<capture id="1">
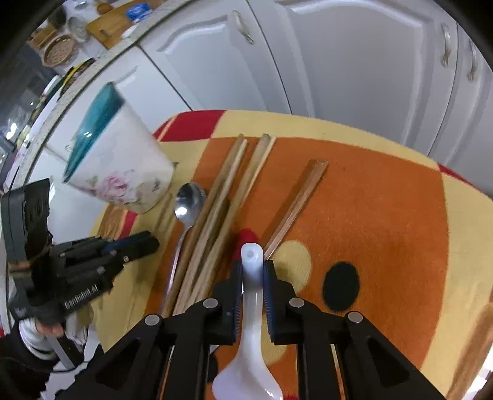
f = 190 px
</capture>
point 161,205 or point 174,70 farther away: Point 174,70
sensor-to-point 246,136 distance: 202 millimeters
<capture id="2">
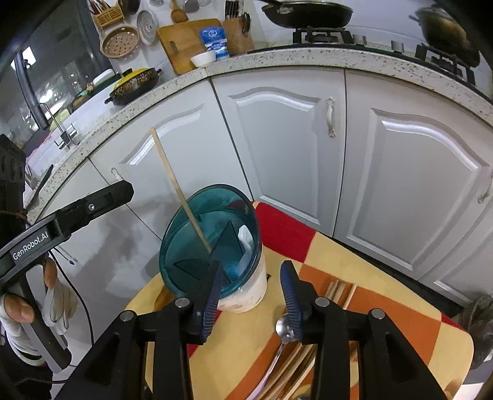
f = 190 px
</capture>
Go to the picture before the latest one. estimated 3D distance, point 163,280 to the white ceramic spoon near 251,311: 103 millimeters
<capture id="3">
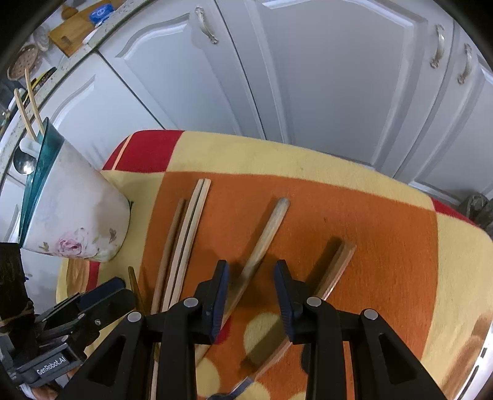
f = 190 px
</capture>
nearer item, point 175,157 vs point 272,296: Point 272,296
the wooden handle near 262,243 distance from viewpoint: 131 millimeters
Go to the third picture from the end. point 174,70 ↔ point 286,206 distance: 699 millimeters
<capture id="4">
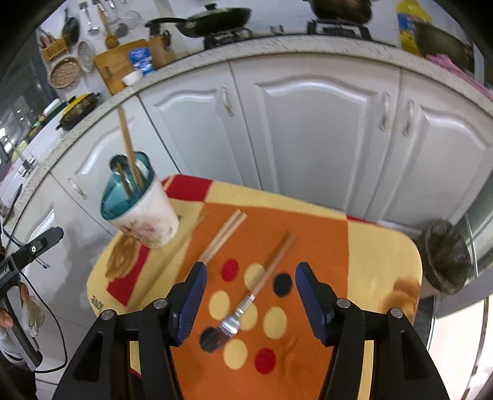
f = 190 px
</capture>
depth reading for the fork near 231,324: 223 millimeters
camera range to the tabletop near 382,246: 235 millimeters
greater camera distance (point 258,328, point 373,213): Point 373,213
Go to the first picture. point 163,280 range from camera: 169 millimeters
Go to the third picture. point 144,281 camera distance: 152 millimeters
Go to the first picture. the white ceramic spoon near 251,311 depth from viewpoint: 114 millimeters
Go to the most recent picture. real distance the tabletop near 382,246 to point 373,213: 495 millimeters
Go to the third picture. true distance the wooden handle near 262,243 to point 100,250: 166 millimeters
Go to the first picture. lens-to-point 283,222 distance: 144 millimeters
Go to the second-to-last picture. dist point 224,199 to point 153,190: 92 millimeters
